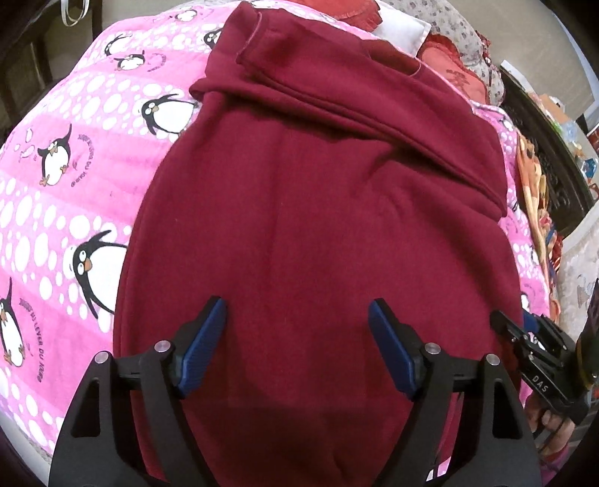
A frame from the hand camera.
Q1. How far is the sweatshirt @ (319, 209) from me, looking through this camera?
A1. 149 mm

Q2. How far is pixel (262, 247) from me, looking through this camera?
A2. 132 mm

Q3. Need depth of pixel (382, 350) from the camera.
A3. 92 mm

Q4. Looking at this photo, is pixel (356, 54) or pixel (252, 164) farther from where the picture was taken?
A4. Pixel (356, 54)

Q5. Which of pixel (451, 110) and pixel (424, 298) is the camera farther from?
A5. Pixel (451, 110)

